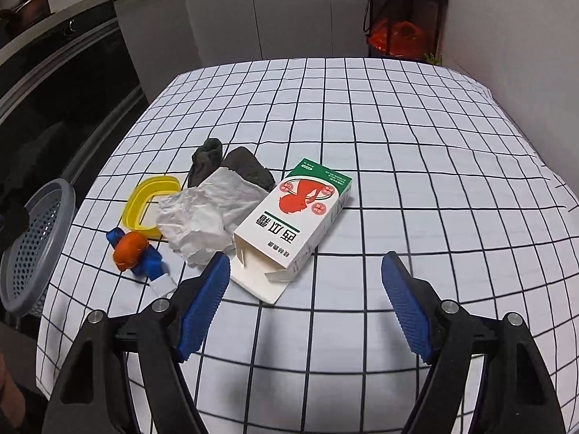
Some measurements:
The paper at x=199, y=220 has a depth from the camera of 18.4 centimeters.
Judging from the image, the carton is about 12.5 centimeters long.
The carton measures 5.6 centimeters across.
